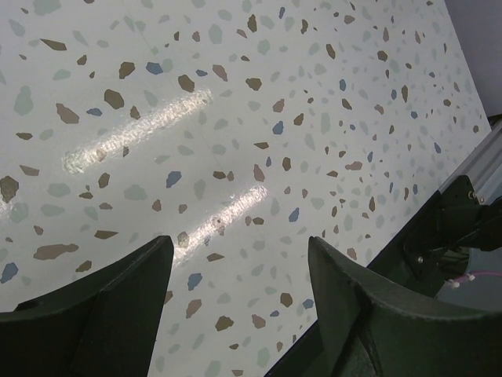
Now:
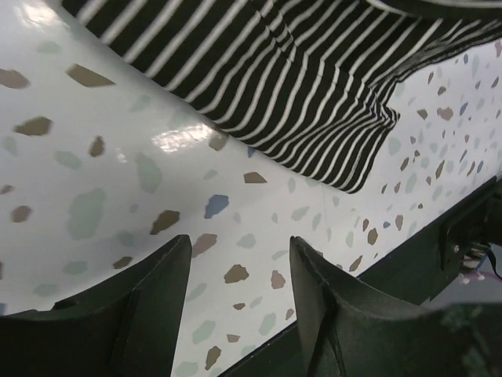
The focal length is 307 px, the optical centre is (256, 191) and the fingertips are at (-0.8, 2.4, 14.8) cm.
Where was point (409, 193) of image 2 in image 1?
[351, 230]
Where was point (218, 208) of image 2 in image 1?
[196, 282]
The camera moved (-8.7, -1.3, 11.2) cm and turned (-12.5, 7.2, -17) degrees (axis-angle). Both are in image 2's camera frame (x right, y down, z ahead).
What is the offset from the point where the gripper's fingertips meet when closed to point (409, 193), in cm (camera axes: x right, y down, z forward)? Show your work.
Same point in image 1: (351, 230)
Lens distortion: small
Without the rotation = (351, 230) rotated by (12.5, -7.2, 17) degrees = (305, 183)
Disparity in x = 305 - 409 = -104 px
Pixels from centre = 305 - 256 = 49 px
Depth = (focal length * move right - pixels from centre * move ahead) / disparity = (307 * (-8.7) - 49 * 11.2) / (-104) = (-2670.9 - 548.8) / (-104) = -3219.7 / (-104) = 31.0 cm
Right of the camera ≈ 15.7 cm
Down from the camera ≈ 0.3 cm
From the fingertips = (right, down, depth) - fingertips = (15.7, 0.3, 31.0) - (-0.8, 2.4, 14.8) = (16.5, -2.1, 16.2) cm
If I closed now, would that point be between the fingertips? no
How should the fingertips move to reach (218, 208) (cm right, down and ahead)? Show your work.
Same point in image 1: (196, 282)
Lens distortion: small
Without the rotation = (196, 282) rotated by (12.5, -7.2, 17) degrees = (143, 188)
Disparity in x = 143 - 218 = -75 px
Pixels from centre = 143 - 256 = -113 px
Depth = (focal length * move right - pixels from centre * move ahead) / disparity = (307 * (-8.7) - (-113) * 11.2) / (-75) = (-2670.9 - (-1265.6)) / (-75) = -1405.3 / (-75) = 18.7 cm
Right of the camera = (x - centre x) * depth / focal length = (218 - 256) * 18.7 / 307 = -2.3 cm
Down from the camera = (y - centre y) * depth / focal length = (208 - 191) * 18.7 / 307 = 1.0 cm
From the fingertips = (right, down, depth) - fingertips = (-2.3, 1.0, 18.7) - (-0.8, 2.4, 14.8) = (-1.5, -1.4, 3.9) cm
If I closed now, would that point be between the fingertips? no
